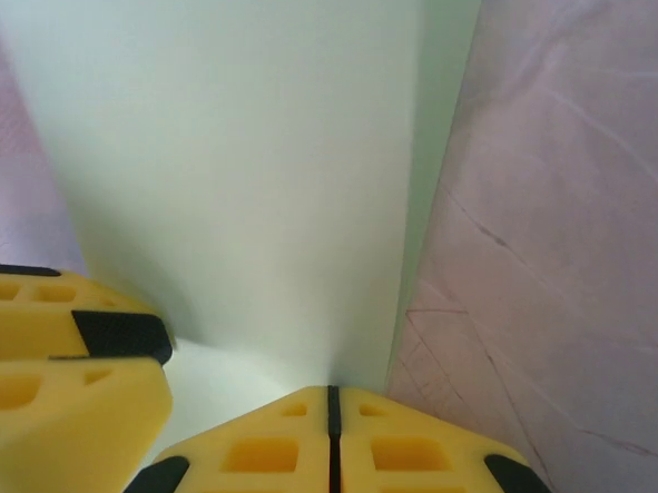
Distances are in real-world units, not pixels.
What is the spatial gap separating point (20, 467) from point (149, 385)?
27mm

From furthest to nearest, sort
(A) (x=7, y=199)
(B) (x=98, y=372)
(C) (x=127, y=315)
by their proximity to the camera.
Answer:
(A) (x=7, y=199)
(C) (x=127, y=315)
(B) (x=98, y=372)

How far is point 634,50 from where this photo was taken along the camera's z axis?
50 mm

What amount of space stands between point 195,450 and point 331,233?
0.041 metres

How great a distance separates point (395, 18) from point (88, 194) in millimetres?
96

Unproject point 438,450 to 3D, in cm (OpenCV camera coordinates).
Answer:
(1.7, 3.1, 6.7)

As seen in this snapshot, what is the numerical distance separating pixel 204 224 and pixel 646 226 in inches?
3.09

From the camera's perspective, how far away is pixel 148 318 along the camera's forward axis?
4.55 inches

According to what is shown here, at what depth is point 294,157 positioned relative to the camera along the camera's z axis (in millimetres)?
77

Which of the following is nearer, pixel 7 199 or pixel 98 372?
pixel 98 372

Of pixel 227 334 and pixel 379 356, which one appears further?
pixel 227 334

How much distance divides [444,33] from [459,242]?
3.0 centimetres

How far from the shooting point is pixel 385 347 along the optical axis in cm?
8.2

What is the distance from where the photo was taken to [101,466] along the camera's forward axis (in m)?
0.085

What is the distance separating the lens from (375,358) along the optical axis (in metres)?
0.084

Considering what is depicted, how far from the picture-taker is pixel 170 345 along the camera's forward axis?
0.394ft

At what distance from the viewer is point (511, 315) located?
6.7 centimetres

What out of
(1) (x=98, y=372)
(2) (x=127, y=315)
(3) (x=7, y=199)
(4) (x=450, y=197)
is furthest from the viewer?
(3) (x=7, y=199)

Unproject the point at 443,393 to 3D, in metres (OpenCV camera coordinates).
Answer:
(0.020, 0.026, 0.078)

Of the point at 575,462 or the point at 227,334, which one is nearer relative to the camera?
the point at 575,462

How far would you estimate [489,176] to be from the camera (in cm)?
6.3

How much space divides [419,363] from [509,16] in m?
0.056

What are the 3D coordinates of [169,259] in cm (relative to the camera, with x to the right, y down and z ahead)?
(-3.9, 0.3, 10.7)
